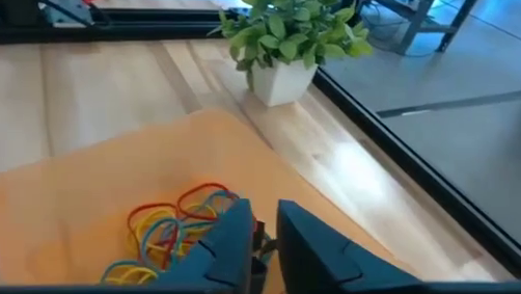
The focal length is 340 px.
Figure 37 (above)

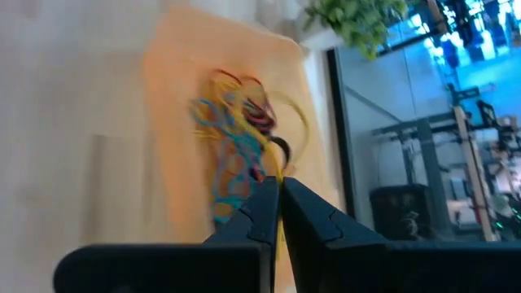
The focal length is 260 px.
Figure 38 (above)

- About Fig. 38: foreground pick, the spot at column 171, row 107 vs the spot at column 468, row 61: the spot at column 171, row 107
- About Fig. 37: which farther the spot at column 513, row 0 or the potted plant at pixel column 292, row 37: the spot at column 513, row 0
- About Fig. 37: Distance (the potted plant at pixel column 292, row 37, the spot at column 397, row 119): 211 cm
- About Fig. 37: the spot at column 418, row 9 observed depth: 306 cm
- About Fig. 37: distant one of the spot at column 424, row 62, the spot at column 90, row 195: the spot at column 424, row 62
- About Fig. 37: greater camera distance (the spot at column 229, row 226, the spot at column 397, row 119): the spot at column 397, row 119
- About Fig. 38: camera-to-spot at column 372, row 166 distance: 280 cm
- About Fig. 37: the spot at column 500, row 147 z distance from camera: 229 cm
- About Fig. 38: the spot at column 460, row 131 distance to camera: 243 cm
